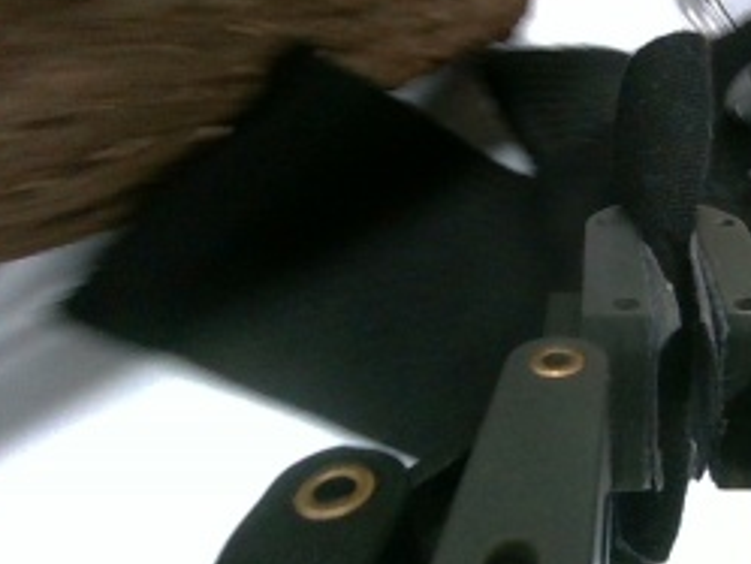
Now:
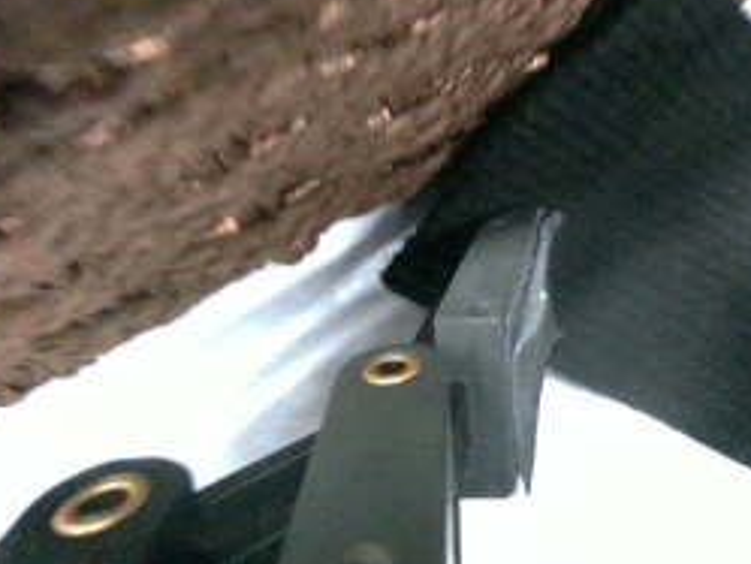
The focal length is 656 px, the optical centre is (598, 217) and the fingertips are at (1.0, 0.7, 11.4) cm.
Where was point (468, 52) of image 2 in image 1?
[139, 128]
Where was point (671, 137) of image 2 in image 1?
[335, 196]
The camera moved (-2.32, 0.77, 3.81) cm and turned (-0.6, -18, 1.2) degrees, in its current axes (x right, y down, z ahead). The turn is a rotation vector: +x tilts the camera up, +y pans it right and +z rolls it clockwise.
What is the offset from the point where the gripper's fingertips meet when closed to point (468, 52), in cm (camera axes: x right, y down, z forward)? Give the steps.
Same point in image 1: (139, 128)
Lens distortion: small
With the camera's turn undone = (139, 128) rotated by (0.6, 18, -1.2) degrees = (396, 141)
Disparity in y = 141 − 52 = 89 px
Pixels from centre = 141 − 217 = -76 px
Depth = (focal length × move down − pixels from centre × move ahead) / disparity = (656 × 0.77 − (-76) × 3.81) / 89 = (505.12 − (-289.56)) / 89 = 794.68 / 89 = 8.9 cm
Right of the camera = (x − centre x) × depth / focal length = (468 − 598) × 8.9 / 656 = -1.8 cm
Down from the camera = (y − centre y) × depth / focal length = (52 − 217) × 8.9 / 656 = -2.2 cm
Offset = (right, down, depth) − fingertips = (-1.8, -2.2, 8.9) − (1.0, 0.7, 11.4) = (-2.8, -2.9, -2.5) cm
Would closing now pinch that exact spot? no
